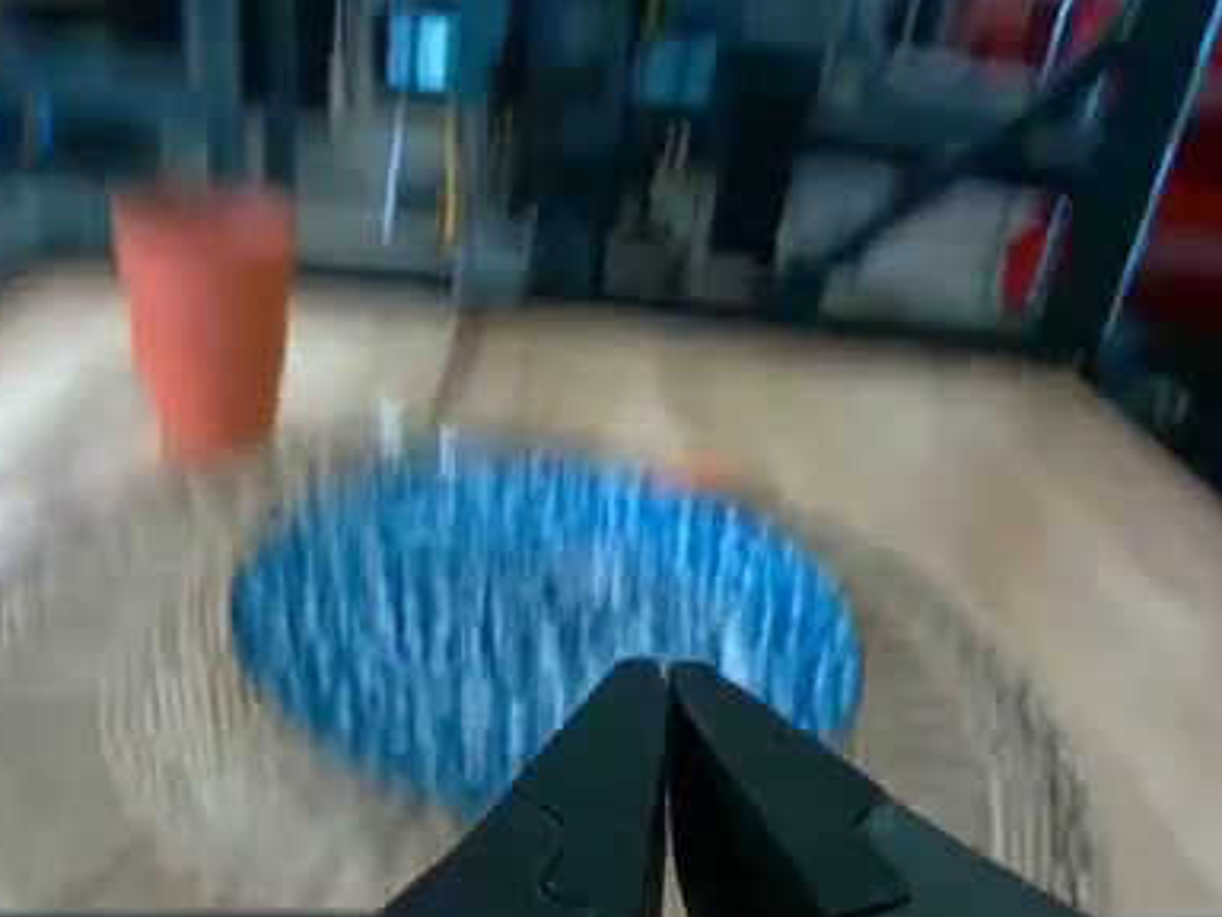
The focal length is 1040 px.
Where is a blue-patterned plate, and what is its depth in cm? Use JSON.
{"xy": [453, 587], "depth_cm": 36.1}
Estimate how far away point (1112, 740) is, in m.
0.35
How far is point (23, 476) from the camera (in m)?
0.41
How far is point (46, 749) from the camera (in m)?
0.28
